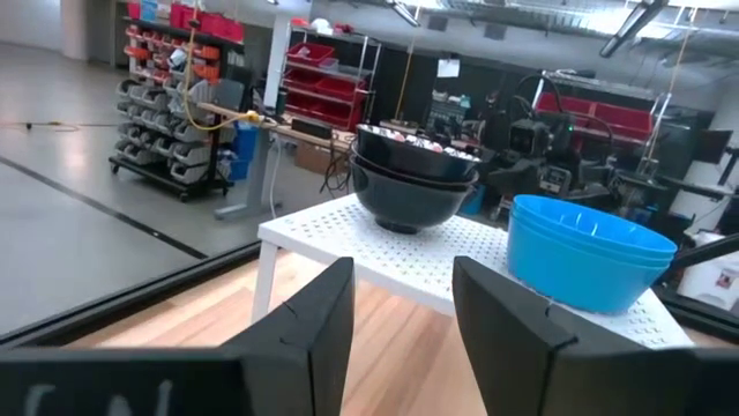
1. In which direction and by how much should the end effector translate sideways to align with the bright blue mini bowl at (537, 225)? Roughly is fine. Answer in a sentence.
Relative to the jaws, the side-to-side position of the bright blue mini bowl at (537, 225) is 11 centimeters to the right.
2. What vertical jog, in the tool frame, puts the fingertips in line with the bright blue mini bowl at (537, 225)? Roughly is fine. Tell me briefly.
Move 5 centimeters down.
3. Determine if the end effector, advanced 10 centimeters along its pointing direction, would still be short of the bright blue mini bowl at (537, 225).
Yep
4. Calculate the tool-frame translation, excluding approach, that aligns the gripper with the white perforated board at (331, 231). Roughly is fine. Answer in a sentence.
The gripper should go 4 centimeters to the left and 7 centimeters down.
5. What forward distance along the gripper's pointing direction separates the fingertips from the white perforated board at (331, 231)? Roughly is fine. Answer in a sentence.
Moving straight along its axis, the tool tip reaches the level of the white perforated board at (331, 231) after 19 centimeters.
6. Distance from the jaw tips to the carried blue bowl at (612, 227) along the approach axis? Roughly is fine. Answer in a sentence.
In the pointing direction, the distance still to close between the jaws and the carried blue bowl at (612, 227) is 21 centimeters.
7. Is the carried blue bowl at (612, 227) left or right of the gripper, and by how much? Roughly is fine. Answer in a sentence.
In the left-right direction, the carried blue bowl at (612, 227) is displaced from the claw by 20 centimeters to the right.
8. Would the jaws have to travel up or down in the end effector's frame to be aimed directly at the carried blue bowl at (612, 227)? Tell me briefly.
Move the gripper down.
